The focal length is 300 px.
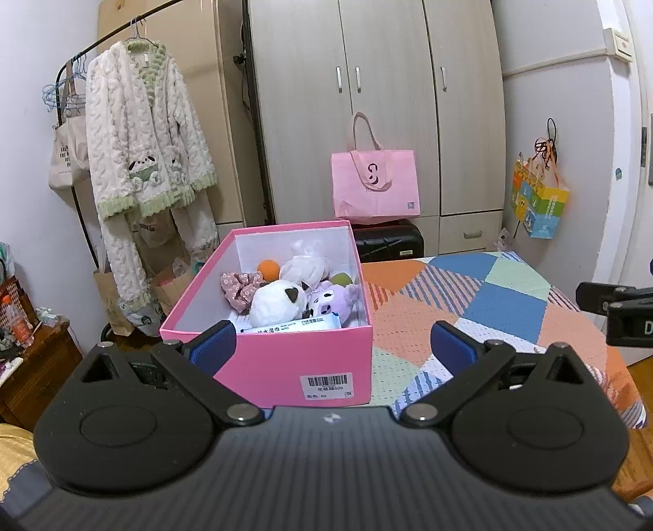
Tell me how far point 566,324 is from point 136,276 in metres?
1.150

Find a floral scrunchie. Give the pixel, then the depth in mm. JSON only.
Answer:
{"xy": [241, 288], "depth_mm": 450}

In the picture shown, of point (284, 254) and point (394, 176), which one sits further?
point (394, 176)

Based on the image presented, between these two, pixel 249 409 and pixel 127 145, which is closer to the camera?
pixel 249 409

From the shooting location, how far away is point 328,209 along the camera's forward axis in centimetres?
124.2

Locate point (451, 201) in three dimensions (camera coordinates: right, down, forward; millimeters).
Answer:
(532, -218, 1258)

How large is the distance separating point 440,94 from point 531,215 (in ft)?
1.965

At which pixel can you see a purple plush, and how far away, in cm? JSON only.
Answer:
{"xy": [333, 300], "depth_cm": 40.0}

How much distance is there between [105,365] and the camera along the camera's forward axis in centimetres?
7.3

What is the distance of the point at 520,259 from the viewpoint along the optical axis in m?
0.552

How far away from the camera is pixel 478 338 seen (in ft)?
1.204

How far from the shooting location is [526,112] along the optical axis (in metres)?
0.977

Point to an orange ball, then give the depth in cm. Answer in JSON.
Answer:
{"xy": [268, 268], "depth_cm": 50.8}

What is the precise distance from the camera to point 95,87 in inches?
24.77

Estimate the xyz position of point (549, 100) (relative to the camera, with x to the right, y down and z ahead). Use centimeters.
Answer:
(80.1, -55.3, 79.6)

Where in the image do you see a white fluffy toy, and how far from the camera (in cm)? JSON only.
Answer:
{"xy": [275, 304], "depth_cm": 37.7}

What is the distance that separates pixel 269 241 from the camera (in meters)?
0.521

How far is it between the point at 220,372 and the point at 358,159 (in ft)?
3.192

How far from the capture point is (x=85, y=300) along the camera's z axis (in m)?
1.138

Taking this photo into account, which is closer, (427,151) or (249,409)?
(249,409)

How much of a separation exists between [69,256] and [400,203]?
59.66 inches

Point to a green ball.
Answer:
[342,279]
